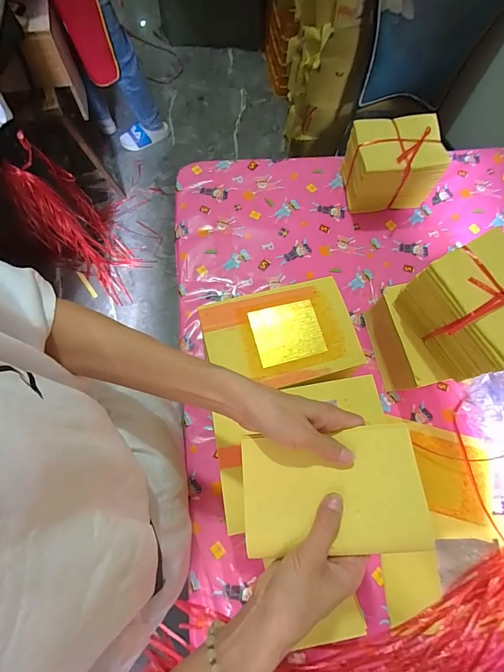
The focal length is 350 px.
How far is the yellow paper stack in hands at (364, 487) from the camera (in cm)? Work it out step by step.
Opposite edges: (243, 491), (424, 492)
Actual span ≈ 16.7 cm
Span in the image = sqrt((424 - 243)^2 + (492 - 491)^2) = 181 px
Depth = focal length * actual span / span in the image = 350 * 16.7 / 181 = 32.3 cm
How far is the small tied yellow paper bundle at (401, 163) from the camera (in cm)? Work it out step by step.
Opposite edges: (342, 162), (449, 162)
Actual span ≈ 22.1 cm
Span in the image = 449 - 342 = 107 px
Depth = focal length * actual span / span in the image = 350 * 22.1 / 107 = 72.3 cm
